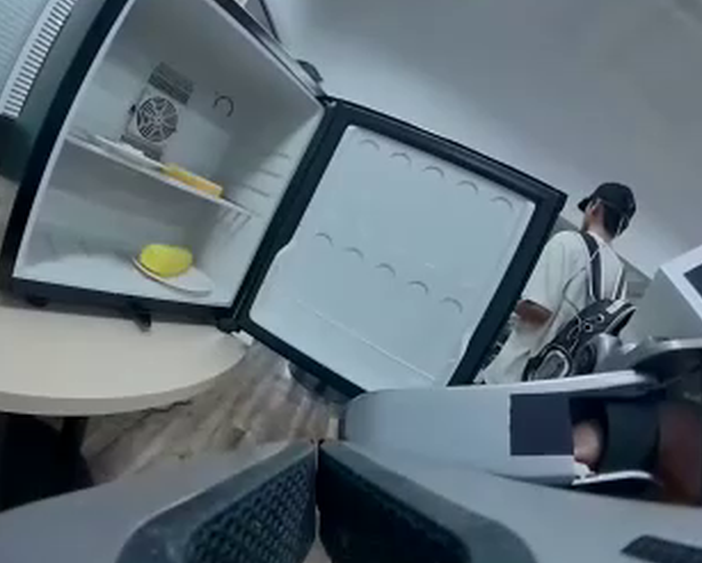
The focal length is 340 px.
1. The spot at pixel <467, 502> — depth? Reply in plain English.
Estimated at 2.7 inches.
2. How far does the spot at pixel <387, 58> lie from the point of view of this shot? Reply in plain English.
I'd estimate 119.4 inches.
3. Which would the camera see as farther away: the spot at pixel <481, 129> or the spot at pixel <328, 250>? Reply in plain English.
The spot at pixel <481, 129> lies farther out.
